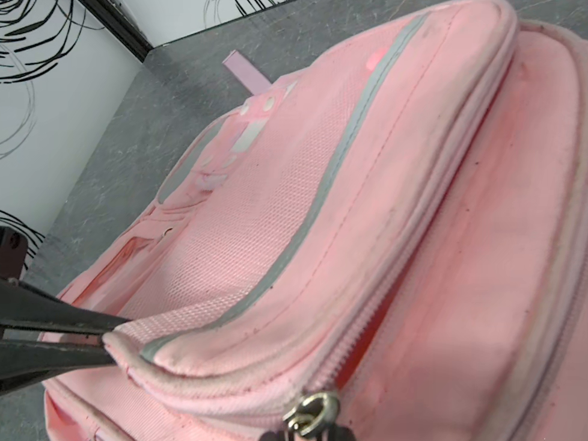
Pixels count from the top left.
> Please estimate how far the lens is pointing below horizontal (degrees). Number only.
45
